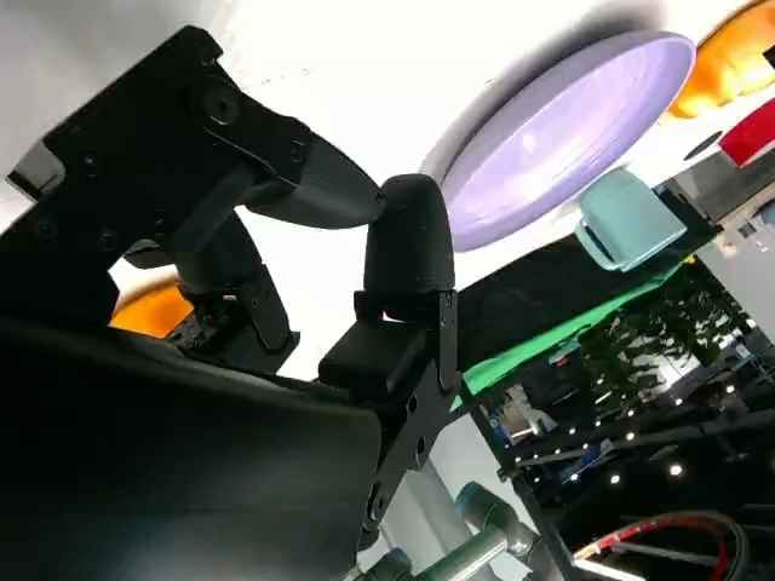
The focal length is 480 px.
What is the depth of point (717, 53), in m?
0.34
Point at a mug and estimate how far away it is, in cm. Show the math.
Pixel: (623, 224)
Edges: (588, 255), (655, 193)
Span in the image = sqrt((655 - 588)^2 + (255 - 193)^2) = 91 px
Real span: about 9.4 cm
Distance = focal length * real span / span in the image = 480 * 9.4 / 91 = 49.6 cm
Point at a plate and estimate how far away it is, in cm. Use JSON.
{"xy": [568, 120], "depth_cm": 32.8}
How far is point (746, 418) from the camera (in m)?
4.05
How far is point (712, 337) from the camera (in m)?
3.93
